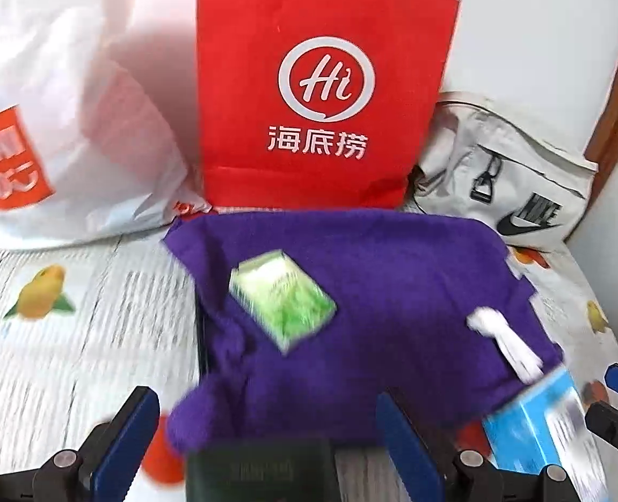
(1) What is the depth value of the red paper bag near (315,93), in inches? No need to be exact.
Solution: 11 inches.
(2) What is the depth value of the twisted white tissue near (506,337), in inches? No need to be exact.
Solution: 10 inches.
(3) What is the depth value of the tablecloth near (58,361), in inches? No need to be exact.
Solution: 8 inches.
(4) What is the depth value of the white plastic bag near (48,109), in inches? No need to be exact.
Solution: 6 inches.
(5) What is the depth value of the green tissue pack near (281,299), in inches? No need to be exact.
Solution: 10 inches.
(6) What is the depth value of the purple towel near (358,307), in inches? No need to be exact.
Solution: 11 inches.
